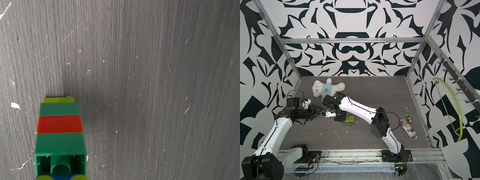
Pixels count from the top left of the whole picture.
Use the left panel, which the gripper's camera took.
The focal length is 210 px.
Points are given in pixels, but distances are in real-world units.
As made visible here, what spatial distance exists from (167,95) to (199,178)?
137mm

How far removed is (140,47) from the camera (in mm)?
215

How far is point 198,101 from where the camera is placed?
26.2 cm

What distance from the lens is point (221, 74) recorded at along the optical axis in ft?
0.835

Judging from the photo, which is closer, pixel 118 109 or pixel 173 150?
pixel 118 109

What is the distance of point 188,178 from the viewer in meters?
0.315

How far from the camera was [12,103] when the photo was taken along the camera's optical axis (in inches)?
7.85

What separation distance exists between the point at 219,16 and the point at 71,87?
0.154 m

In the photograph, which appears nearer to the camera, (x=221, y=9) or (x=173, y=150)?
(x=221, y=9)

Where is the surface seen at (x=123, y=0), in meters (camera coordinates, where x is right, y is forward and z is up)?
(0.001, 0.191, 0.075)

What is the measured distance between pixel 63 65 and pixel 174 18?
113 millimetres

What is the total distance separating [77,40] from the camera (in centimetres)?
19.3

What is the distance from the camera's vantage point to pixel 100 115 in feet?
0.772

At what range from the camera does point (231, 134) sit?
29.8 cm

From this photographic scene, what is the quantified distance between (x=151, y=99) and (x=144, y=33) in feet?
0.230

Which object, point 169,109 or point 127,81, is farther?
point 169,109

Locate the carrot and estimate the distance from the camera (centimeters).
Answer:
[59,125], 14.6 centimeters

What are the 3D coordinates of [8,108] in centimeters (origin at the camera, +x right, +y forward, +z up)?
(-11.9, 20.0, -1.9)
